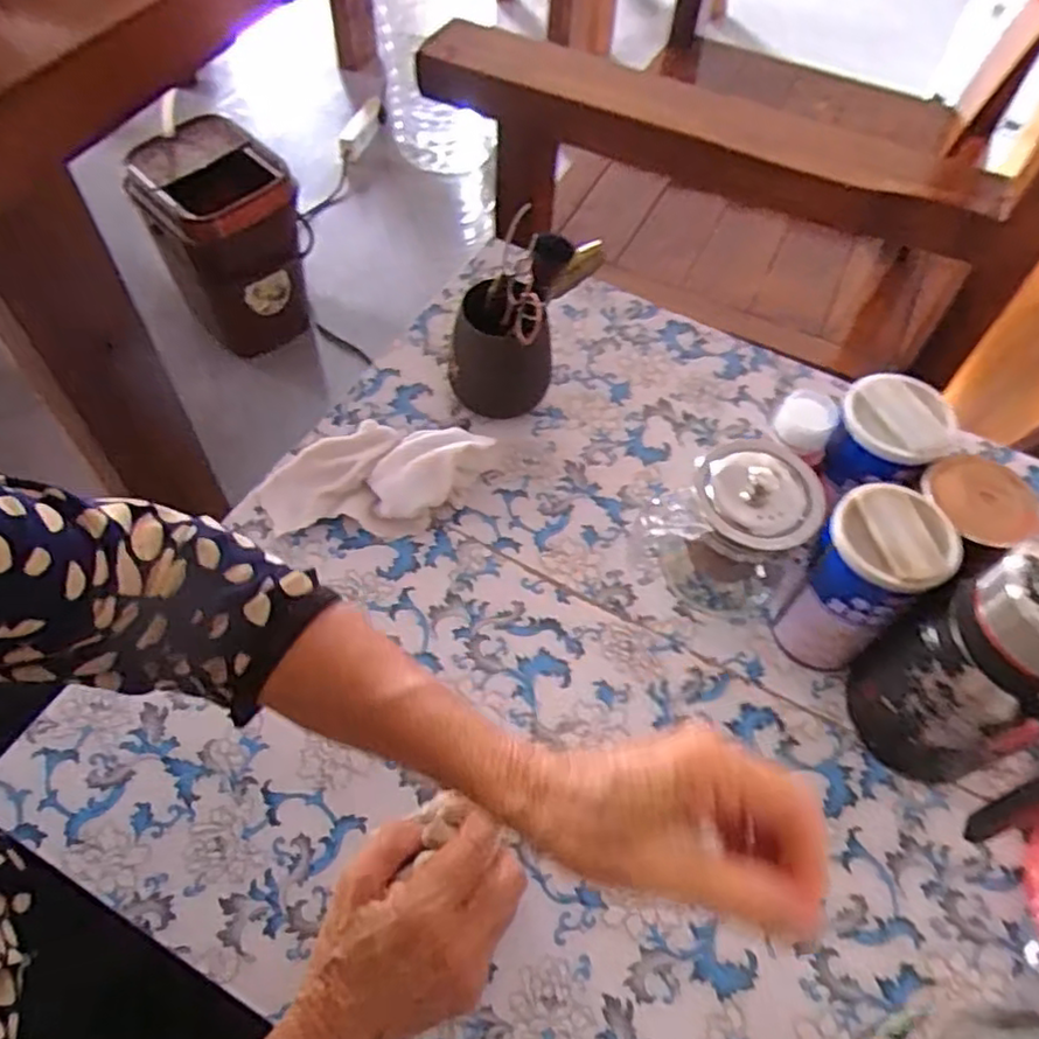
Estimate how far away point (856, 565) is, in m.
0.440
